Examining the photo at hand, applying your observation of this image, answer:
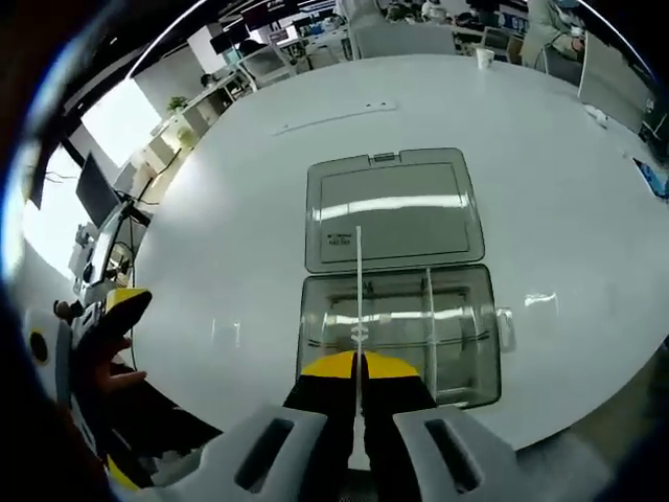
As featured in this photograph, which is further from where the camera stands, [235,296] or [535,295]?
[235,296]

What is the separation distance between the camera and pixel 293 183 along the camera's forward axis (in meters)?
0.331

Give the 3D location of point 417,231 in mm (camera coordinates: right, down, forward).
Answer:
(60, -22, 194)

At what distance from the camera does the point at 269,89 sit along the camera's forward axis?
0.744m

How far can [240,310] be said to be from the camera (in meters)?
0.246

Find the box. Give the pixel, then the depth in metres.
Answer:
[396,329], 0.196 metres

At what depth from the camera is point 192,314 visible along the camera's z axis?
0.262 m

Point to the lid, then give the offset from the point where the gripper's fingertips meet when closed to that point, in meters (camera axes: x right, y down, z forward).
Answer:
[393, 209], offset (0.029, -0.098, 0.075)

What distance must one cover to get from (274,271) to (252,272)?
0.118 ft

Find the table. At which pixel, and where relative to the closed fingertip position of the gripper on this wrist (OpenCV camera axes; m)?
[230, 209], offset (-0.228, -0.137, 0.219)

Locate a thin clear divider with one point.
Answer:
[359,282]

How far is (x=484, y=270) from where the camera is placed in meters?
0.157

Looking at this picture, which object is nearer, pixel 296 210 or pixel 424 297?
pixel 424 297

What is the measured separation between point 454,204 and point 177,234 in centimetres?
51.4

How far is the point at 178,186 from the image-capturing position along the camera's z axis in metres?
0.500

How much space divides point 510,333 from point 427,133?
0.330 metres

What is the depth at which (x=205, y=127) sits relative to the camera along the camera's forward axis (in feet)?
8.634

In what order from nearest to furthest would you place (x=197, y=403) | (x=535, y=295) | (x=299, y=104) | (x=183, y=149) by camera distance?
(x=535, y=295), (x=197, y=403), (x=299, y=104), (x=183, y=149)

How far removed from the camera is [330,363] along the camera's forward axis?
0.095 metres

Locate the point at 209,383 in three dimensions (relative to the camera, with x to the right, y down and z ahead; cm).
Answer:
(-18.5, 16.7, 20.6)

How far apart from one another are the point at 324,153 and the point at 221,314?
303 mm
